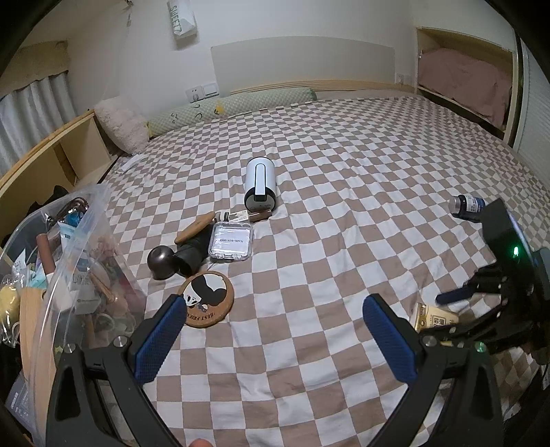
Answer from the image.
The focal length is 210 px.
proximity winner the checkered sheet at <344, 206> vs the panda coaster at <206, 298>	panda coaster
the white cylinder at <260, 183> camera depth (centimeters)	39.8
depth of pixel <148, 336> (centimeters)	7.0
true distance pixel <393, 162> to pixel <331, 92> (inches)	31.9
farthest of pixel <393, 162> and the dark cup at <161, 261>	pixel <393, 162>
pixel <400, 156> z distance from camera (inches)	19.9
